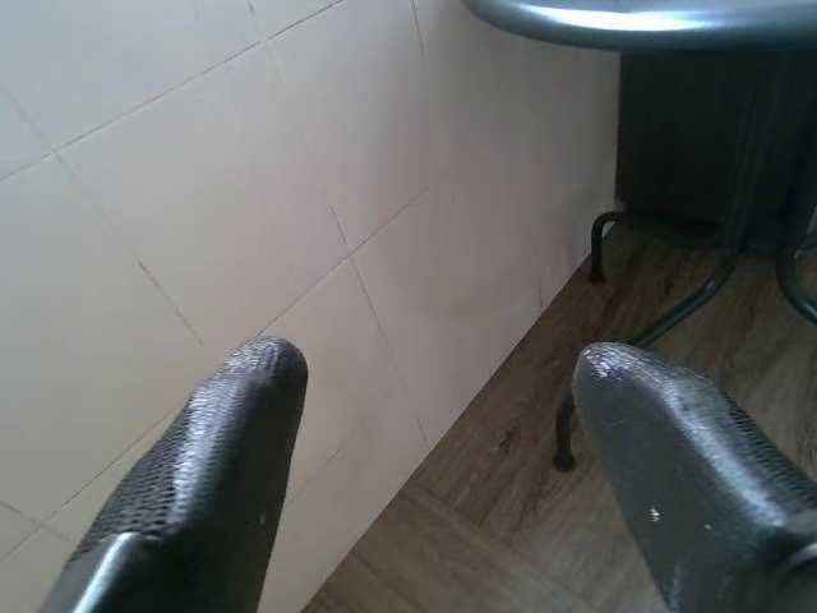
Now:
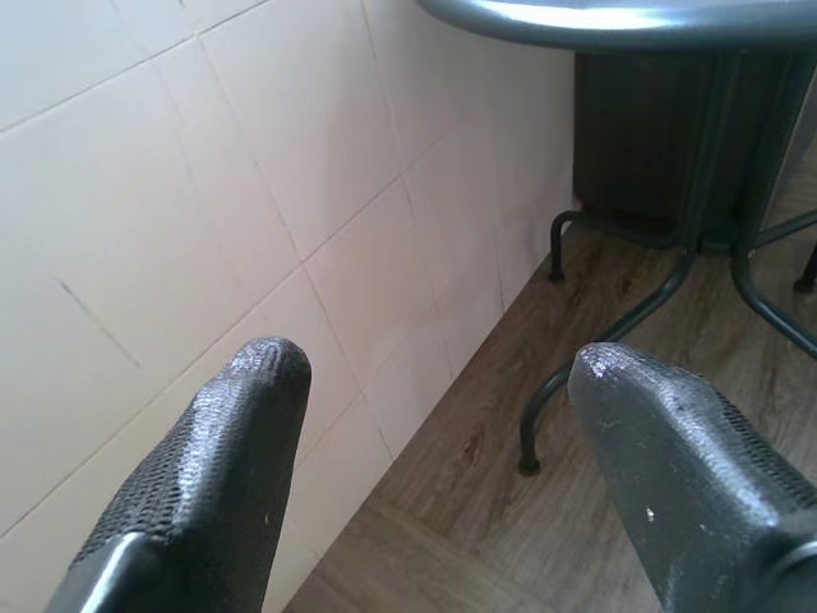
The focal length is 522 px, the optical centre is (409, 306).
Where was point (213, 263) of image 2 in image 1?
[271, 251]
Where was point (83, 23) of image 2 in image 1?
[170, 31]
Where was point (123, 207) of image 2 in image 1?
[195, 196]
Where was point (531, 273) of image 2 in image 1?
[571, 274]
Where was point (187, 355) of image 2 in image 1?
[244, 336]
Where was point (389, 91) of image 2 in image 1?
[437, 92]
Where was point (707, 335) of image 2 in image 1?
[751, 338]
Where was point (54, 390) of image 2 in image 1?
[130, 360]
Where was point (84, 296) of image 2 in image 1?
[159, 277]
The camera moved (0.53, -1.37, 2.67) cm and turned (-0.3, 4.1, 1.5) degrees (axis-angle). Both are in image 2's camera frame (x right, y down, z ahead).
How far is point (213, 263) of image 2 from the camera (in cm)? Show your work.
Match in image 1: (271, 251)
Lens distortion: small
Corrected for the turn = (271, 251) rotated by (0.3, -4.1, -1.5) degrees = (229, 251)
Disparity in x = 229 − 213 = 16 px
Pixels from centre = 229 − 409 = -180 px
Depth = (focal length × move right − pixels from centre × move ahead) ÷ disparity = (522 × 0.53 − (-180) × 2.67) ÷ 16 = (276.66 − (-480.6)) ÷ 16 = 757.26 ÷ 16 = 47.3 cm
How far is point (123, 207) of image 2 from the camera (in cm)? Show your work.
Match in image 1: (195, 196)
Lens distortion: small
Corrected for the turn = (195, 196) rotated by (0.3, -4.1, -1.5) degrees = (147, 196)
Disparity in x = 147 − 123 = 24 px
Pixels from centre = 147 − 409 = -262 px
Depth = (focal length × move right − pixels from centre × move ahead) ÷ disparity = (522 × 0.53 − (-262) × 2.67) ÷ 24 = (276.66 − (-699.54)) ÷ 24 = 976.2 ÷ 24 = 40.7 cm
